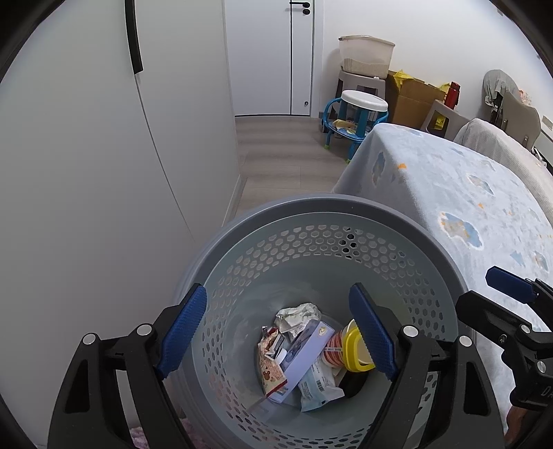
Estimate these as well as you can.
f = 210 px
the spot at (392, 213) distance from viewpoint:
19.8 cm
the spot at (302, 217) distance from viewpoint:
22.6 cm
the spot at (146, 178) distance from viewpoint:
30.5 cm
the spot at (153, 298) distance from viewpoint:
34.4 cm
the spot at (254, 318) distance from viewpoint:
30.3 cm
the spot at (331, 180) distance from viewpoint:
101.6 cm
